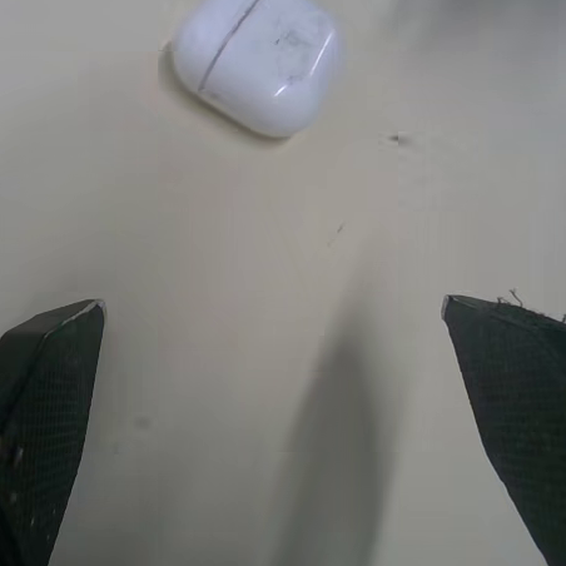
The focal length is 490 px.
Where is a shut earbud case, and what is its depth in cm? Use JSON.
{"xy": [257, 53], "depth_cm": 13.7}
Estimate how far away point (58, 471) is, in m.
0.073
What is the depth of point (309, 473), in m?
0.116
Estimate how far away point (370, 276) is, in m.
0.151
